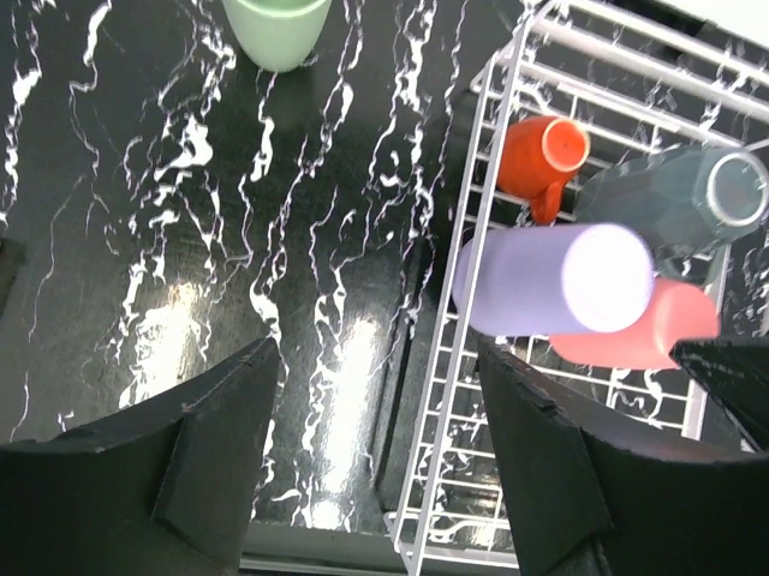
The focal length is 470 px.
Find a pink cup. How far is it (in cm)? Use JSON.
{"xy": [681, 312], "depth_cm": 29.3}
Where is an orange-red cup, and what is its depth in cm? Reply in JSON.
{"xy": [546, 150], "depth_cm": 33.0}
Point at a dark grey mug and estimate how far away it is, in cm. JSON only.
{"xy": [690, 198], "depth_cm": 29.7}
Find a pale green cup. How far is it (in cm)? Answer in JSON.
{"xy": [276, 30], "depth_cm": 31.0}
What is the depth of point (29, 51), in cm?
34.7
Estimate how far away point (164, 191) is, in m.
0.37
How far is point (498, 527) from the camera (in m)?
0.43
